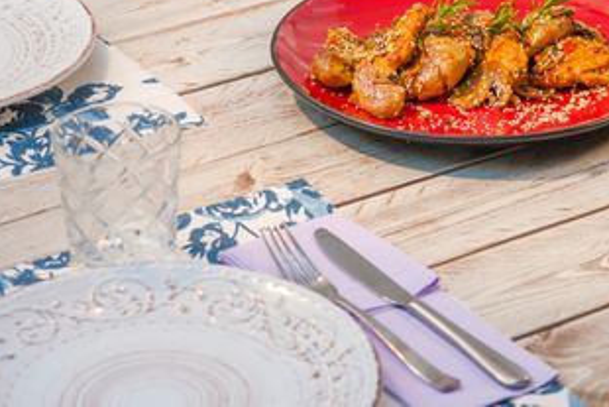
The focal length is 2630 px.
> For the log: distance between the silver fork seen at (327,290) and the silver knife seen at (421,311)?
0.06 m
